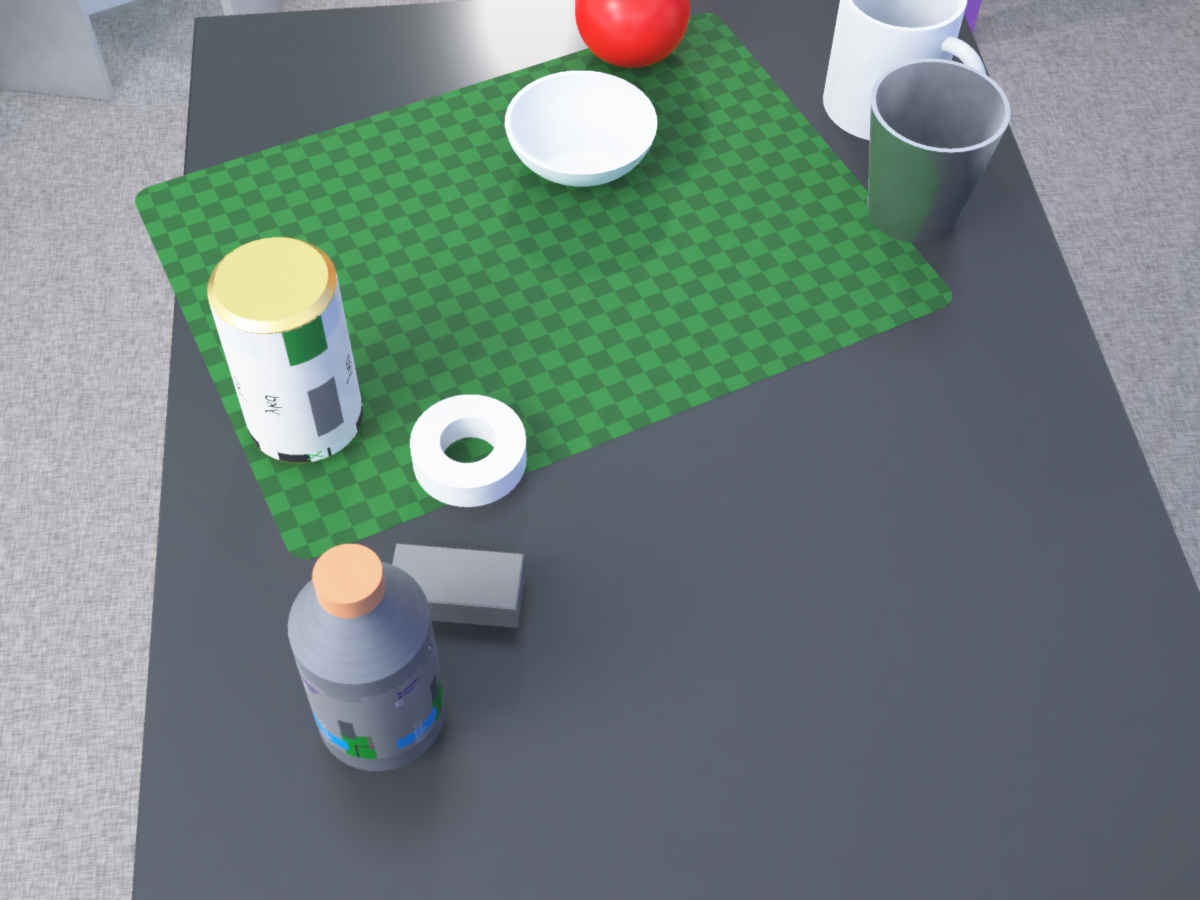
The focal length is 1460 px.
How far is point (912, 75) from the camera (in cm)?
90.9
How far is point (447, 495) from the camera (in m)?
0.808
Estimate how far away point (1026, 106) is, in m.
2.208
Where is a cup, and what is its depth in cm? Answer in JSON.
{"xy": [937, 117], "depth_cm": 93.1}
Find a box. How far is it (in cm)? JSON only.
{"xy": [466, 583], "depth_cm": 76.2}
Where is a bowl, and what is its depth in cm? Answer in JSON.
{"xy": [581, 127], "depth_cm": 99.0}
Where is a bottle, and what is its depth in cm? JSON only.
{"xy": [368, 659], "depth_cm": 64.3}
